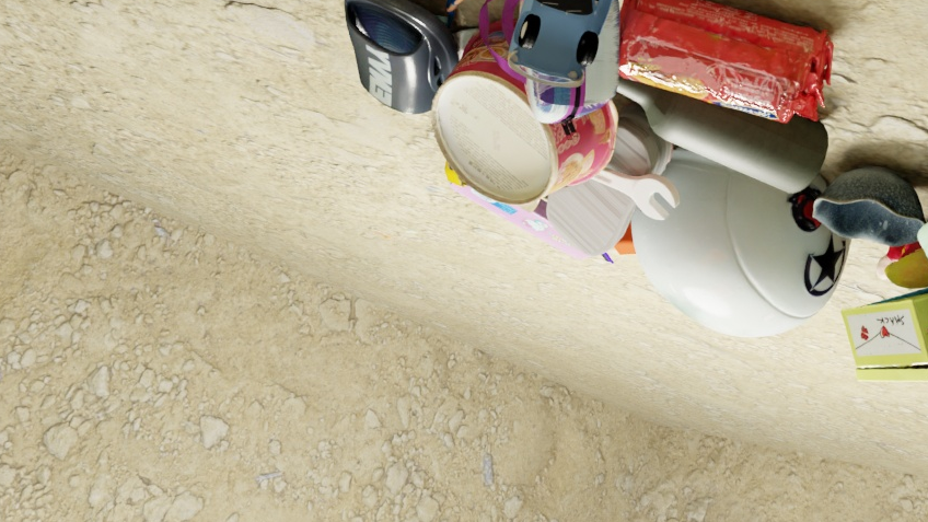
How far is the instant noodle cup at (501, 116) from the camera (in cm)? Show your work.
Edge pixels: (438, 90), (598, 173)
True size across the view ≈ 16.7 cm
Size in pixels = √((598 − 438)² + (173 − 90)²) = 180 px
Focal length ≈ 1000 px
Depth = focal length × true size ÷ size in pixels = 1000 × 16.7 ÷ 180 = 92.8 cm
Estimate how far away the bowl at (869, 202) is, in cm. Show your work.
Edge pixels: (812, 209), (922, 209)
True size across the view ≈ 10.7 cm
Size in pixels = 922 − 812 = 110 px
Depth = focal length × true size ÷ size in pixels = 1000 × 10.7 ÷ 110 = 97.3 cm
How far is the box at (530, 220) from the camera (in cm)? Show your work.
Edge pixels: (457, 182), (588, 257)
True size across the view ≈ 20.2 cm
Size in pixels = √((588 − 457)² + (257 − 182)²) = 151 px
Depth = focal length × true size ÷ size in pixels = 1000 × 20.2 ÷ 151 = 133.8 cm
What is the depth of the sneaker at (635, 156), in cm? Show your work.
Edge pixels: (655, 134), (565, 242)
True size across the view ≈ 14.6 cm
Size in pixels = √((655 − 565)² + (242 − 134)²) = 141 px
Depth = focal length × true size ÷ size in pixels = 1000 × 14.6 ÷ 141 = 103.5 cm
